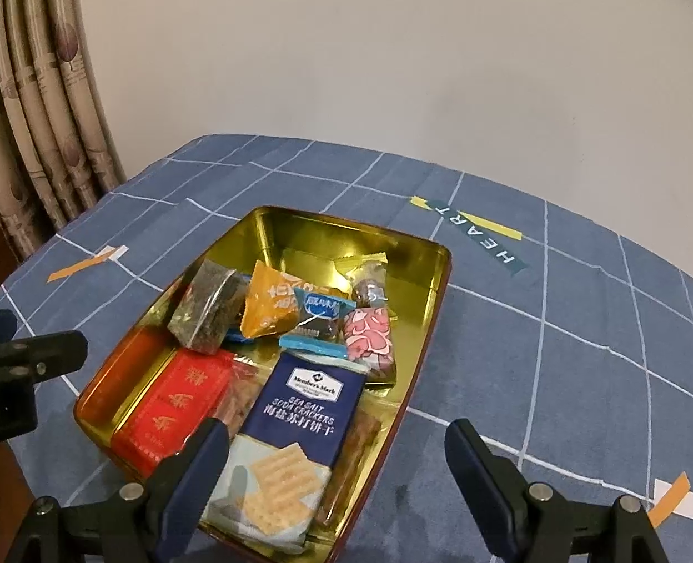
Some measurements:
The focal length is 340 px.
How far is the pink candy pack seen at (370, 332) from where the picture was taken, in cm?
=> The depth is 21.5 cm.
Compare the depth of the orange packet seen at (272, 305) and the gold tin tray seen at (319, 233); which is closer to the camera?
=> The orange packet is closer.
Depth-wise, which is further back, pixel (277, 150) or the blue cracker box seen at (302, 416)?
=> Pixel (277, 150) is the farther one.
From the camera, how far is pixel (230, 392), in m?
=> 0.189 m, roughly.
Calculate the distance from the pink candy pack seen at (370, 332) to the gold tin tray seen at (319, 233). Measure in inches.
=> About 4.4 in.
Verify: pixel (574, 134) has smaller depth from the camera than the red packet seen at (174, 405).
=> No
